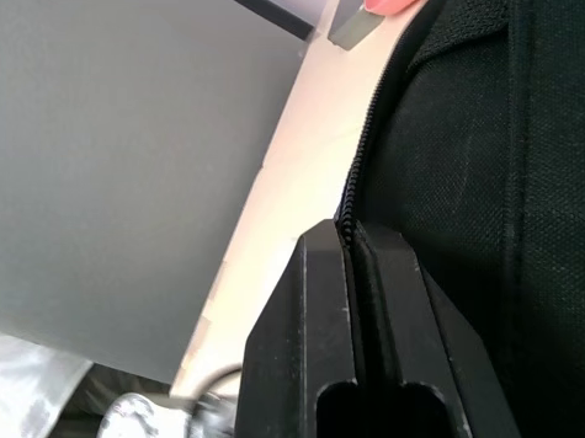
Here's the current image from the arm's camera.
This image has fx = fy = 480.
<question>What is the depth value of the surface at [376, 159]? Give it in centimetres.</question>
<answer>About 12.2 centimetres.</answer>
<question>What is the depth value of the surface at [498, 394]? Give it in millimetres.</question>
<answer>About 61 millimetres.</answer>
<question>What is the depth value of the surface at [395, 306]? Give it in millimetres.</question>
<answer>About 69 millimetres.</answer>
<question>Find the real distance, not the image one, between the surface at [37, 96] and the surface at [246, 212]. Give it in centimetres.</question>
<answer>About 34.7 centimetres.</answer>
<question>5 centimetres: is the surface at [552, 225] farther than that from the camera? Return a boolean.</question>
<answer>True</answer>
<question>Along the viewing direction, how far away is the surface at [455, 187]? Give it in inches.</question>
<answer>About 4.0 inches.</answer>
